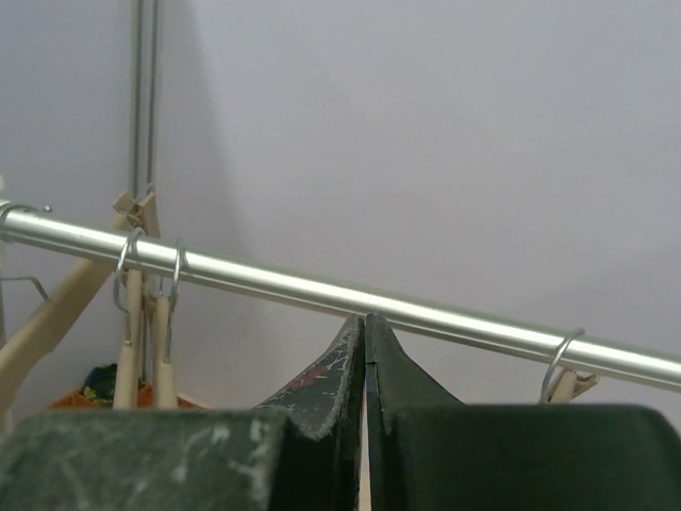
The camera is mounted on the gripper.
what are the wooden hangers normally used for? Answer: hanging up clothes
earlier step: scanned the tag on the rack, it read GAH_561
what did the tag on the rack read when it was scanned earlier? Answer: GAH_561
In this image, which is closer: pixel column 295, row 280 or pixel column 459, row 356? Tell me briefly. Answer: Going with pixel column 295, row 280.
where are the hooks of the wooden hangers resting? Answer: over the metal rail
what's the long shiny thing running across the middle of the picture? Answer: it's a silver metal rail.
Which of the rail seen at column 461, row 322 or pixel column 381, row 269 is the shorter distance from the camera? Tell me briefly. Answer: The rail seen at column 461, row 322, by the look of it.
